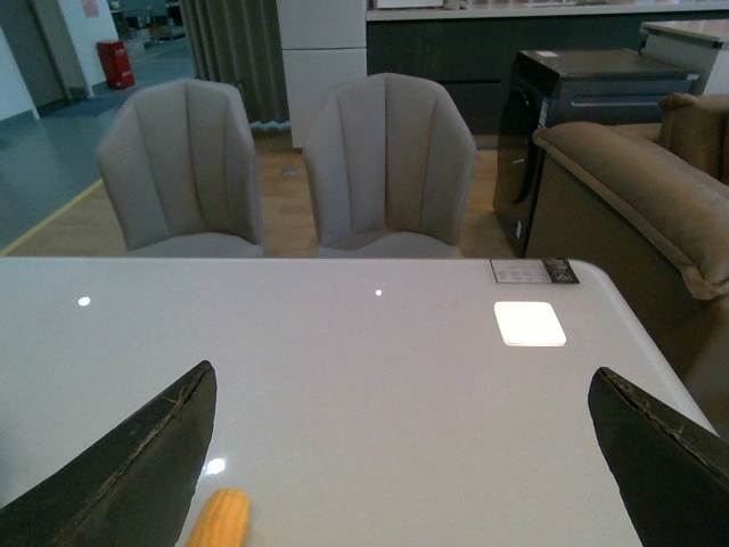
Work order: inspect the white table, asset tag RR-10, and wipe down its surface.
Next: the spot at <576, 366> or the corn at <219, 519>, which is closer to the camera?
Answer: The corn at <219, 519>
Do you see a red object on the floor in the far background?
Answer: Yes, at the upper left.
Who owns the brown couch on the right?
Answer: I can't tell from the image who owns the couch.
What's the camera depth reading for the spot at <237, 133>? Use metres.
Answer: 1.142 metres
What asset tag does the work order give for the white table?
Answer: The work order gives the asset tag as RR-10.
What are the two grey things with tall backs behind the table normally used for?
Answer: Sitting on.
